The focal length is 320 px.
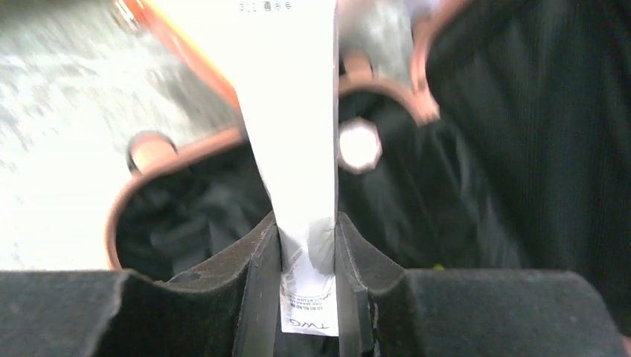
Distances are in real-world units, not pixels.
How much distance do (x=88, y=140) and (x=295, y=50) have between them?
17.09 inches

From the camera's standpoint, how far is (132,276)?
35 mm

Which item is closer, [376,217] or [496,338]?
[496,338]

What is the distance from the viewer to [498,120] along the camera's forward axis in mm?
360

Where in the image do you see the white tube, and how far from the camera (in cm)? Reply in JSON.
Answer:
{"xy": [294, 134], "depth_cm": 10.8}

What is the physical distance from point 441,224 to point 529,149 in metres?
0.157

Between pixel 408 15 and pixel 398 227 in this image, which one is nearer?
pixel 398 227

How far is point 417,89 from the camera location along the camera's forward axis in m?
0.426

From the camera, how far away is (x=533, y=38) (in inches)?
11.64

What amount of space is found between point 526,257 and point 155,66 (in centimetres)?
54.9

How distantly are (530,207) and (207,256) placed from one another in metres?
0.400

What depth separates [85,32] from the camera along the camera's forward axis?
418 millimetres

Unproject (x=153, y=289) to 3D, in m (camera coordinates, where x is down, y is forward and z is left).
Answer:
(0.014, 0.039, 0.020)

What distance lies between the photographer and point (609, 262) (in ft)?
1.066

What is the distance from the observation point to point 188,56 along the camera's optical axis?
10.29 inches

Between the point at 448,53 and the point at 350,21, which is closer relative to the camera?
the point at 448,53

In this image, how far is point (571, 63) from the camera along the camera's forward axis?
0.915ft

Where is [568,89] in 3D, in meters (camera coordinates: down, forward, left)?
(-0.079, 0.289, -0.224)
